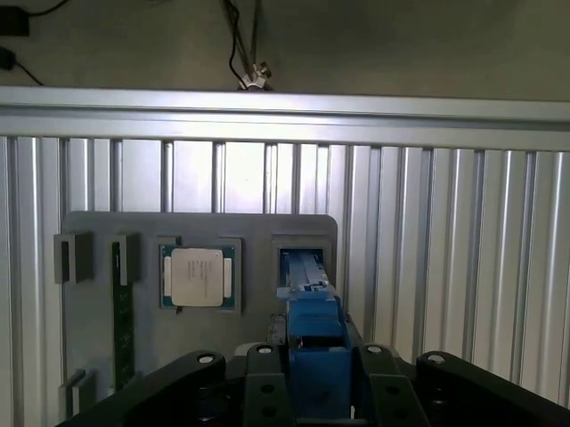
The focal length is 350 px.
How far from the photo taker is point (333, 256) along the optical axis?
266mm

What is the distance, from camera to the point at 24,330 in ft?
0.888

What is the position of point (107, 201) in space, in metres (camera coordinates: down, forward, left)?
(-0.012, 0.265, 0.135)

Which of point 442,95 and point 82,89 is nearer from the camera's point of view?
point 82,89

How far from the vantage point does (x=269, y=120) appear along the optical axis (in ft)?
0.867

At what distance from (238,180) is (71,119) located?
0.134 metres

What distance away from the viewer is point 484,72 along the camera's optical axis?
1.061 meters

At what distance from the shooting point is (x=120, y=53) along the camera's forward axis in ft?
3.482

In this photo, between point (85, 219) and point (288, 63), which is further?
point (288, 63)

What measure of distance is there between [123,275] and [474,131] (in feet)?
0.918

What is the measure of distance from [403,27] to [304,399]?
119.1 cm

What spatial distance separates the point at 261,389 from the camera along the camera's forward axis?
84 millimetres

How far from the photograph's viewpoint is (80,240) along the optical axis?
248 mm

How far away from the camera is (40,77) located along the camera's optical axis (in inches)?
41.81

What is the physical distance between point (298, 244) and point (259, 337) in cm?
8.9

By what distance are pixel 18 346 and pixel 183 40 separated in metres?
1.023

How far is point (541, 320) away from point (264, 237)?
0.229 meters

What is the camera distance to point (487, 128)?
0.871 ft

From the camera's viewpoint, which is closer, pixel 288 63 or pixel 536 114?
pixel 536 114

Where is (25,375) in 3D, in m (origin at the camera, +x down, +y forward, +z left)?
(0.125, 0.273, 0.204)

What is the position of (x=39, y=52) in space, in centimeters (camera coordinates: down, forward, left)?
(-50.4, 105.9, 74.8)
